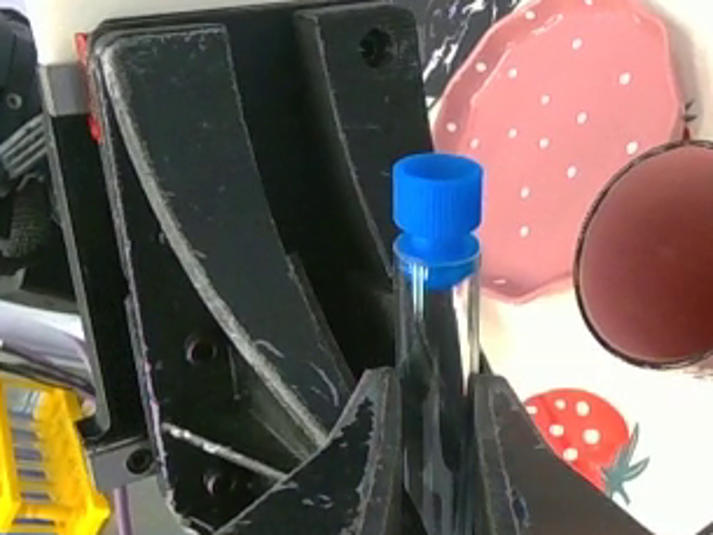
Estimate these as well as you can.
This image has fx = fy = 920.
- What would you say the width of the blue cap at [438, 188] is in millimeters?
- About 12 millimetres.
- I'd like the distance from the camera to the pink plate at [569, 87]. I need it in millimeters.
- About 548 millimetres.
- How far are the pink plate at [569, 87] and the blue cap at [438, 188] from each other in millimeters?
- About 442 millimetres.
